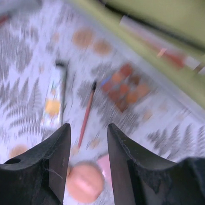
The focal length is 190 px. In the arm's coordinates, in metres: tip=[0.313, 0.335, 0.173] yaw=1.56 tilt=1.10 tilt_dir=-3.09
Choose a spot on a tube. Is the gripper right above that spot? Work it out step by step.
Tube: pixel (53, 99)
Spot straight below the gripper: (102, 137)
Error right in the picture ~ -0.080 m
Error up in the picture ~ 0.063 m
Picture right, in the arm's axes = (cos(yaw), sin(yaw)) = (cos(1.56), sin(1.56)) = (0.011, 1.000)
Picture up, in the arm's axes = (-sin(yaw), cos(yaw)) = (-1.000, 0.011)
Move = error right * picture right + error up * picture up = -0.080 * (0.011, 1.000) + 0.063 * (-1.000, 0.011) = (-0.064, -0.079) m
Target = tip + move = (0.313, 0.335) + (-0.064, -0.079) = (0.249, 0.256) m
Length of the move = sqrt((-0.064)**2 + (-0.079)**2) = 0.102 m
Lined up (within 0.02 m)? 0.102 >= 0.02, so no
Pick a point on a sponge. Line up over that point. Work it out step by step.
Sponge: pixel (84, 182)
Spot straight below the gripper: (102, 137)
Error right in the picture ~ -0.028 m
Error up in the picture ~ -0.068 m
Picture right, in the arm's axes = (cos(yaw), sin(yaw)) = (cos(1.56), sin(1.56)) = (0.011, 1.000)
Picture up, in the arm's axes = (-sin(yaw), cos(yaw)) = (-1.000, 0.011)
Move = error right * picture right + error up * picture up = -0.028 * (0.011, 1.000) + (-0.068) * (-1.000, 0.011) = (0.068, -0.029) m
Target = tip + move = (0.313, 0.335) + (0.068, -0.029) = (0.381, 0.306) m
Length of the move = sqrt(0.068**2 + (-0.029)**2) = 0.074 m
Lined up already (within 0.02 m)? 0.074 >= 0.02, so no
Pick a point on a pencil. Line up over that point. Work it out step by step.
Pencil: pixel (87, 112)
Spot straight below the gripper: (102, 137)
Error right in the picture ~ -0.024 m
Error up in the picture ~ 0.043 m
Picture right, in the arm's axes = (cos(yaw), sin(yaw)) = (cos(1.56), sin(1.56)) = (0.011, 1.000)
Picture up, in the arm's axes = (-sin(yaw), cos(yaw)) = (-1.000, 0.011)
Move = error right * picture right + error up * picture up = -0.024 * (0.011, 1.000) + 0.043 * (-1.000, 0.011) = (-0.043, -0.024) m
Target = tip + move = (0.313, 0.335) + (-0.043, -0.024) = (0.270, 0.311) m
Length of the move = sqrt((-0.043)**2 + (-0.024)**2) = 0.049 m
Lined up already (within 0.02 m)? 0.049 >= 0.02, so no
